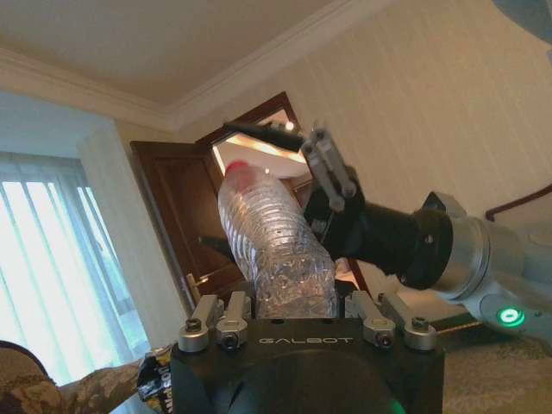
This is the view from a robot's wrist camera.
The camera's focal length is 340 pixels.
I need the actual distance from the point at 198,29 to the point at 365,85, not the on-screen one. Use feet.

about 3.9 ft

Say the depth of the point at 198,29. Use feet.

about 7.0 ft

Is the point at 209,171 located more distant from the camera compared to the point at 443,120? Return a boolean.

true

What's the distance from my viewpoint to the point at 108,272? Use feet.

about 8.8 ft

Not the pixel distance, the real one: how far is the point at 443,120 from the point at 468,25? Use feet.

about 2.0 ft

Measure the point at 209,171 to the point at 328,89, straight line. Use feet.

about 3.6 ft

